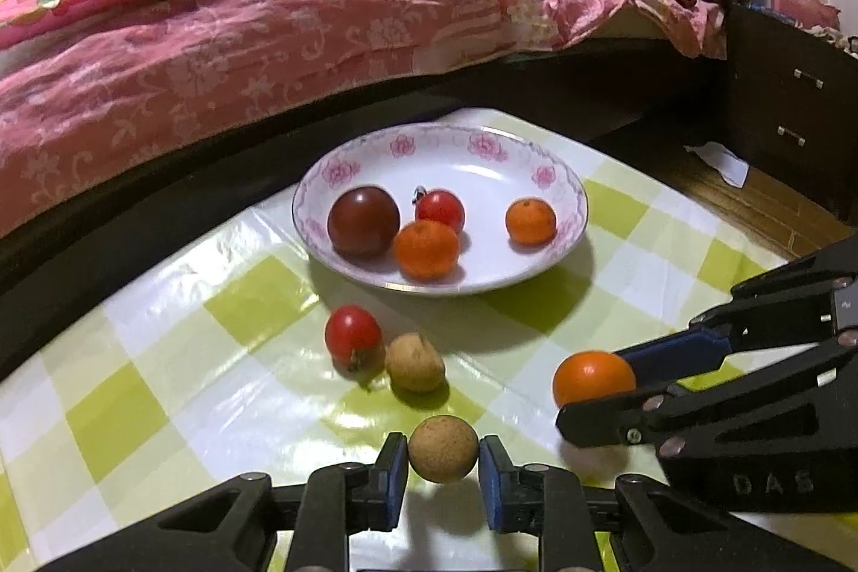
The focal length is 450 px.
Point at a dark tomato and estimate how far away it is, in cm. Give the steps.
Location: (362, 222)
Edges: (356, 187), (371, 260)
Span in pixels = √((371 - 356)² + (260 - 187)²) = 75 px
Actual span ≈ 4.4 cm
Depth = focal length × actual span / span in pixels = 450 × 4.4 / 75 = 26.4 cm
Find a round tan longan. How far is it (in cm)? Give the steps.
Location: (443, 448)
Edges: (443, 414), (443, 483)
Span in pixels = 483 - 414 = 69 px
Actual span ≈ 2.4 cm
Depth = focal length × actual span / span in pixels = 450 × 2.4 / 69 = 15.7 cm
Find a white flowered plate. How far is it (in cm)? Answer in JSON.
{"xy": [476, 154], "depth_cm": 32.4}
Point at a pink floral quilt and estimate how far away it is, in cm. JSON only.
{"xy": [259, 61], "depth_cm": 25.6}
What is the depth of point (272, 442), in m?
0.195
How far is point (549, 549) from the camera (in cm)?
7.0
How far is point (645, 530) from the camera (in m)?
0.071
